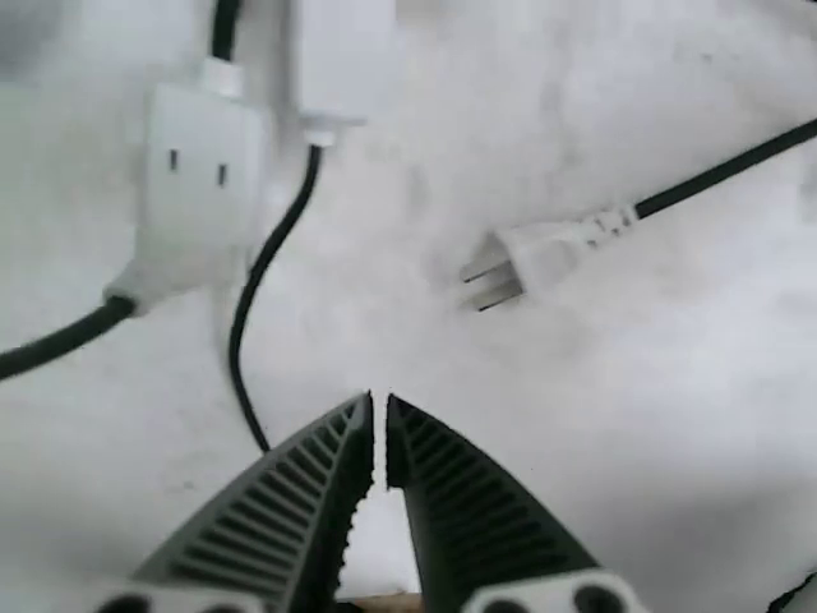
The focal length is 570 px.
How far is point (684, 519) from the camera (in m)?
0.234
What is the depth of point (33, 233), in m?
0.173
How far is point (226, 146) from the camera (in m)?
0.140
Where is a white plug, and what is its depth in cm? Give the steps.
Location: (208, 139)
Edge pixels: (144, 178), (257, 205)
Size in the image = √((257 - 144)² + (205 - 178)²) = 116 px
Real size ≈ 2.8 cm
Distance from the camera = focal length · real size / size in the image = 570 · 2.8 / 116 = 13.8 cm
